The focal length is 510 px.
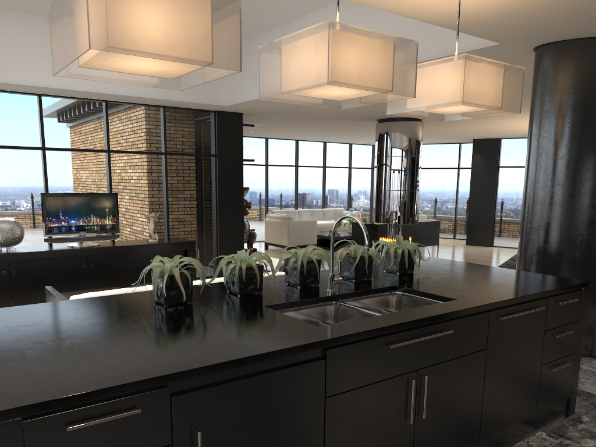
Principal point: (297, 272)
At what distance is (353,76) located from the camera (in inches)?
87.4

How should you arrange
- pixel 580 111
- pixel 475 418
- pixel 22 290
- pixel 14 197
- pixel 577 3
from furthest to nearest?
pixel 14 197, pixel 22 290, pixel 580 111, pixel 577 3, pixel 475 418

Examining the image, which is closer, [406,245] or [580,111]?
[406,245]

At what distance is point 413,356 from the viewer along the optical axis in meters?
2.22

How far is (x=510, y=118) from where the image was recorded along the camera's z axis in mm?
8861

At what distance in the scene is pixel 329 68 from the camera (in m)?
2.14

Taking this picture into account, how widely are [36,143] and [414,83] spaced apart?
6.10 m

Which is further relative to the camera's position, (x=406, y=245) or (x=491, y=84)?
(x=406, y=245)

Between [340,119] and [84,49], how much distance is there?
8063 mm

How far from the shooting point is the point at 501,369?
2648mm

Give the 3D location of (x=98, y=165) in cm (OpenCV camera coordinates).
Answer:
(-288, -155, 741)

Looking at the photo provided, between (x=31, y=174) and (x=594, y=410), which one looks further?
(x=31, y=174)

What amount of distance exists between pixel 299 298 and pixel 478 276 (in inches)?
51.7

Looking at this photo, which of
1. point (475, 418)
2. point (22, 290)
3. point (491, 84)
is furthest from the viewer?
point (22, 290)

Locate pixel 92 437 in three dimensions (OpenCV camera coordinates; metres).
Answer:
(-0.58, 0.46, 1.44)

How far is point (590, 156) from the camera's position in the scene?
4.02 metres

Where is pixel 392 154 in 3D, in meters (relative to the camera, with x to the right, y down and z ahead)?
(1.67, -2.08, 9.05)

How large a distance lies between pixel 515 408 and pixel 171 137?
6700mm

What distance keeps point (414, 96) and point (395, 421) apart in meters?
1.51

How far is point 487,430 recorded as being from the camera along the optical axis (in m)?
2.66

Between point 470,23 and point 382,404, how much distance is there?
283 centimetres

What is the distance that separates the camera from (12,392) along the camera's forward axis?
1404mm

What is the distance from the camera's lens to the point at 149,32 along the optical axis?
5.55 feet
